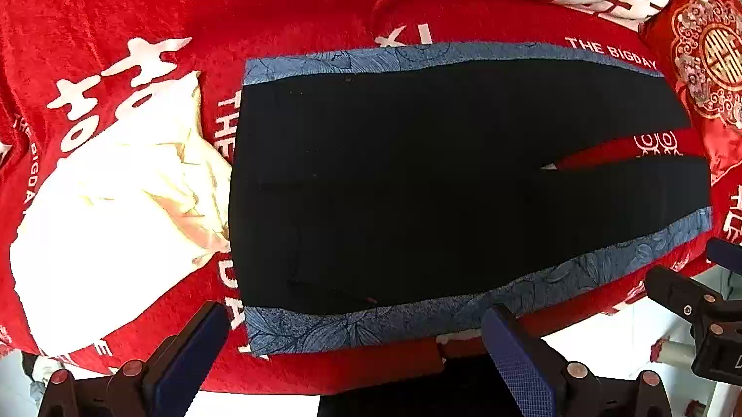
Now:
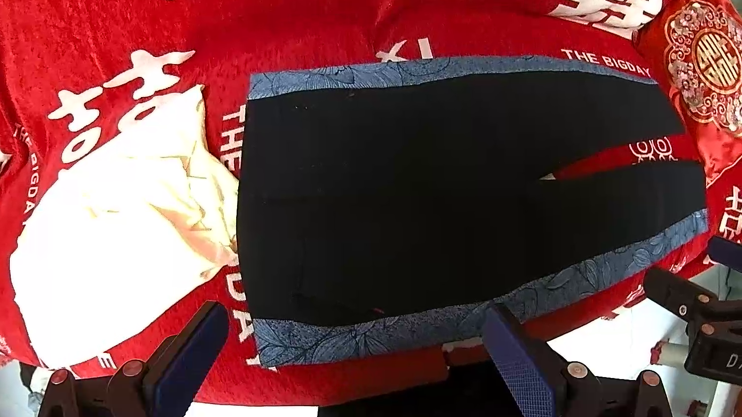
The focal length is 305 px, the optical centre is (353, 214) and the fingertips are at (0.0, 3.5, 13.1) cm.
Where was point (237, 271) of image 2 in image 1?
[230, 258]
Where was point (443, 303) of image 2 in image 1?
[437, 294]
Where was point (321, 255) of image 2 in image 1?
[314, 241]
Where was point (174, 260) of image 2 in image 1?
[166, 247]
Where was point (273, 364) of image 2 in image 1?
[264, 353]
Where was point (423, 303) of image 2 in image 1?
[417, 293]
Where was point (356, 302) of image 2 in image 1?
[351, 288]
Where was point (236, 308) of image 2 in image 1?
[228, 295]
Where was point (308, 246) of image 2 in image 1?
[301, 232]
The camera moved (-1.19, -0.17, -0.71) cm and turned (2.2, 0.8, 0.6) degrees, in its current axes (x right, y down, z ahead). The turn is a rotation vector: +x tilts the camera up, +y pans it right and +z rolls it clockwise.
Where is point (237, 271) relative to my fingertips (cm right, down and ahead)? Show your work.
Same point in image 1: (230, 258)
Lens distortion: too large to triangulate
Estimated depth: about 34.3 cm
Right of the camera: about -13.9 cm
Down from the camera: about 6.8 cm
From the fingertips = (right, down, depth) - fingertips = (-13.9, 6.8, 34.3) - (0.0, 3.5, 13.1) = (-13.9, 3.3, 21.2) cm
Between the fingers? no
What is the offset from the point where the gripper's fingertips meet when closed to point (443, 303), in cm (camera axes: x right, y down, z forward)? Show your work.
Same point in image 1: (437, 294)
Lens distortion: small
With the camera's turn undone = (437, 294) rotated by (-2.2, -0.8, -0.6) degrees = (434, 305)
Shift in x = 434 - 443 = -9 px, too small to triangulate
Estimated depth: about 31.4 cm
Right of the camera: about 9.9 cm
Down from the camera: about 9.8 cm
From the fingertips = (right, down, depth) - fingertips = (9.9, 9.8, 31.4) - (0.0, 3.5, 13.1) = (9.9, 6.3, 18.3) cm
Between the fingers? no
